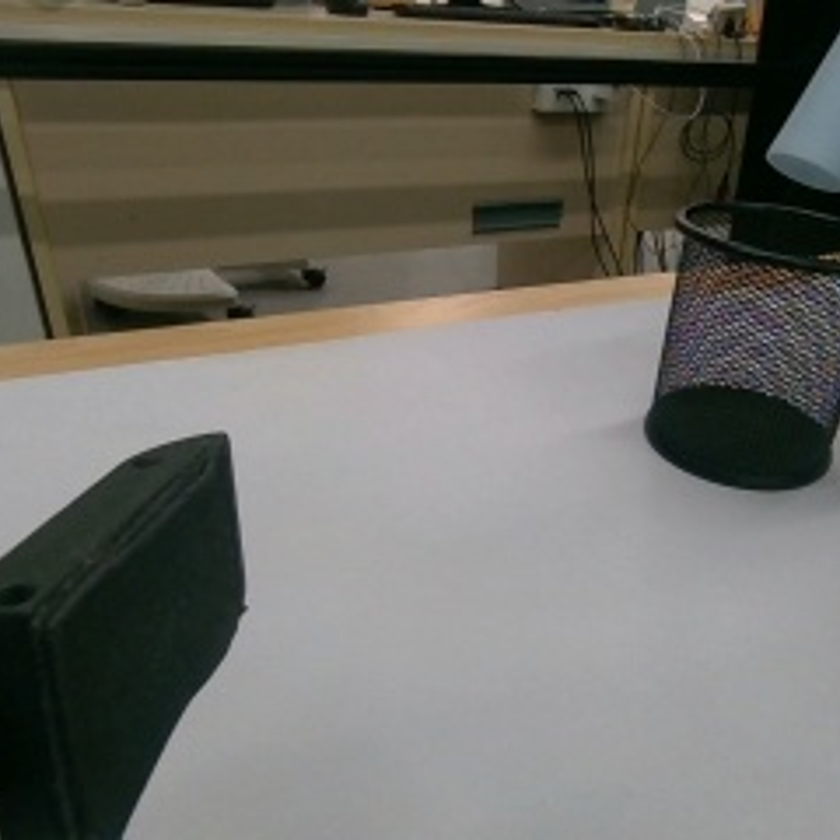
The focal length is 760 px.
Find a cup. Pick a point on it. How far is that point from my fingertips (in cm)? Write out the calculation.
Where the fingertips would meet: pixel (563, 463), depth ~ 11.2 cm
Cup: pixel (785, 267), depth ~ 26.8 cm
Ahead = object depth - fingertip depth = 26.8 - 11.2 = 15.6 cm
Right of the fingertips ~ 9.4 cm
Down from the fingertips ~ -6.0 cm
Straight-line distance = sqrt(ahead**2 + right**2 + down**2) = sqrt(15.6**2 + 9.4**2 + (-6.0)**2) = 19.2 cm
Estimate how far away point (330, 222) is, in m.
1.444
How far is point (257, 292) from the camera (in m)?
2.075
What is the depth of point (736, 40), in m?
1.610
